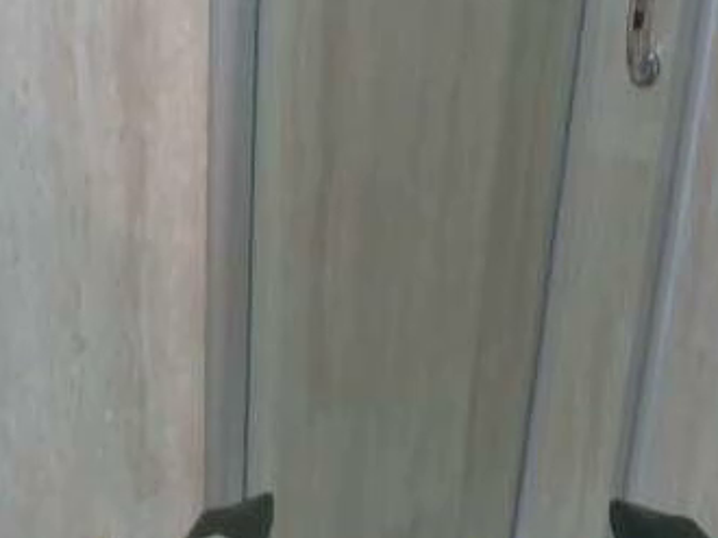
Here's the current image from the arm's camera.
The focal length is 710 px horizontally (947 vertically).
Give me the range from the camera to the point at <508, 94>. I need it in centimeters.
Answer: 49.1 centimeters
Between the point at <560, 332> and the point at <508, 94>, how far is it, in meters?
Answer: 0.130 meters
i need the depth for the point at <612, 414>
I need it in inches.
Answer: 19.4 inches
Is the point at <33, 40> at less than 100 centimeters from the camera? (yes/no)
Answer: yes
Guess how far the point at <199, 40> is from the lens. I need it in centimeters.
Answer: 65.9 centimeters
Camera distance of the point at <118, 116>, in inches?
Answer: 24.6 inches
